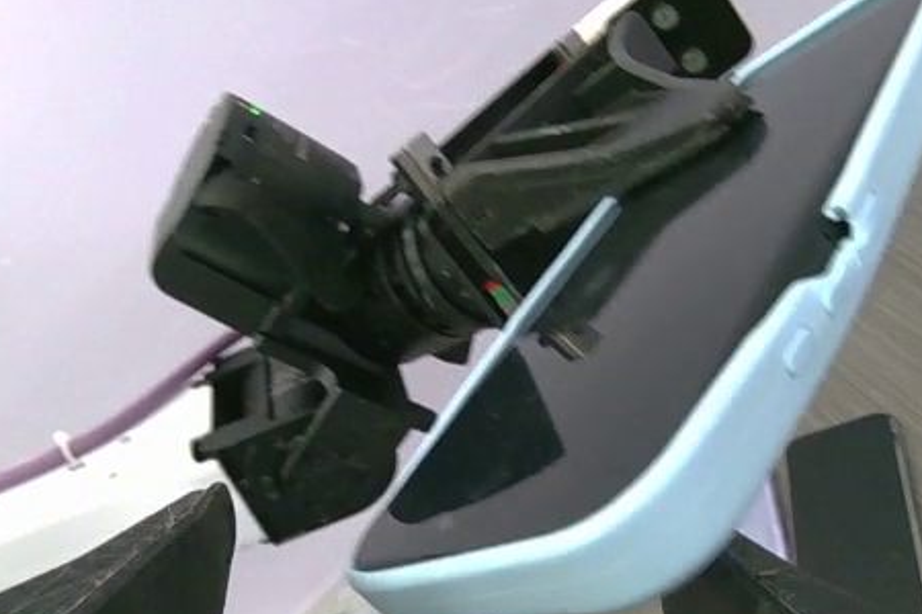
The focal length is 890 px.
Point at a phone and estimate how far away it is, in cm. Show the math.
Pixel: (847, 504)
Endpoints: (790, 540), (917, 515)
Size in pixels = √((917 - 790)² + (540 - 515)²) = 129 px
Physical size ≈ 7.2 cm
Distance from the camera = focal length · physical size / size in pixels = 890 · 7.2 / 129 = 49.7 cm
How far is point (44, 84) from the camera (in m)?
0.569
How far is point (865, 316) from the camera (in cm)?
60.0
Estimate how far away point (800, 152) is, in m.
0.138
